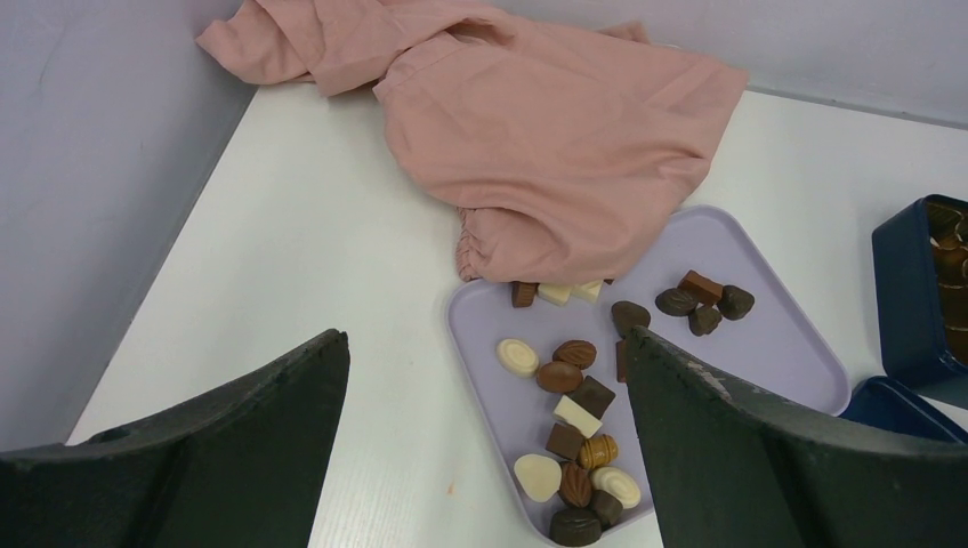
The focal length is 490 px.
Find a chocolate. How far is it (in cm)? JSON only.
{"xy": [575, 525], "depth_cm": 33.8}
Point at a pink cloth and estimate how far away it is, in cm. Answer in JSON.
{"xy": [556, 122], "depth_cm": 47.4}
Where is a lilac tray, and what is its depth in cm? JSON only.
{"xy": [767, 347], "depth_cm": 43.7}
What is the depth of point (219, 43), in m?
0.479
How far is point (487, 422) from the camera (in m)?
0.379
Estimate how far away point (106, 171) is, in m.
0.398
